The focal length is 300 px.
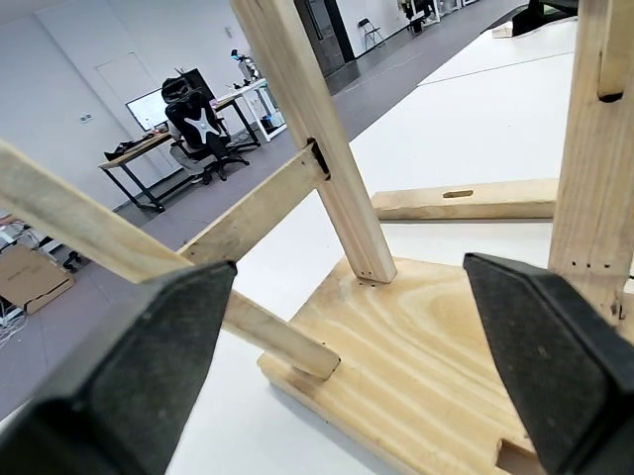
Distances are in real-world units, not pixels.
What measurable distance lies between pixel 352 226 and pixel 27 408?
0.636ft

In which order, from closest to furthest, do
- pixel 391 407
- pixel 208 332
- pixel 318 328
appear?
1. pixel 208 332
2. pixel 391 407
3. pixel 318 328

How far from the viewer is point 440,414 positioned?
15.5cm

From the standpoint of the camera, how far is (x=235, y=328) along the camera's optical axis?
150 mm

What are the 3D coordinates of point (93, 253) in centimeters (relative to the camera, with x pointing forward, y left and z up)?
(11.4, 8.9, 0.0)

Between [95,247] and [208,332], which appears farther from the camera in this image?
[95,247]

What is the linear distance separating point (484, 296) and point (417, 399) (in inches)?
4.14

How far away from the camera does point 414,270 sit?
0.241 m

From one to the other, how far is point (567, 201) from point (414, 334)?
111 mm

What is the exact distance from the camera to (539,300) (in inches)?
2.46

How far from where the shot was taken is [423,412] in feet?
0.523

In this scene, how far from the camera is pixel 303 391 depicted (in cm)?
19.4

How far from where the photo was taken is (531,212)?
258mm

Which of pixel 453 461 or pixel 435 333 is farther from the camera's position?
pixel 435 333

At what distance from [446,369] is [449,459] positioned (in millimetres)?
46

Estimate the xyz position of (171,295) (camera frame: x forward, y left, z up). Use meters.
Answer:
(0.065, 0.034, -0.009)

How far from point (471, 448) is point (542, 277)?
114 mm

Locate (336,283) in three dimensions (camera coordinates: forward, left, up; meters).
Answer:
(0.263, -0.008, -0.026)

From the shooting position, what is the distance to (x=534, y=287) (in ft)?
0.213

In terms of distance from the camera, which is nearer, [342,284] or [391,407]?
[391,407]

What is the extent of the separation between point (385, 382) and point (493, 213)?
189 millimetres

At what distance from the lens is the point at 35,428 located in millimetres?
41

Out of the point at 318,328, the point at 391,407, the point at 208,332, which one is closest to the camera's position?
the point at 208,332
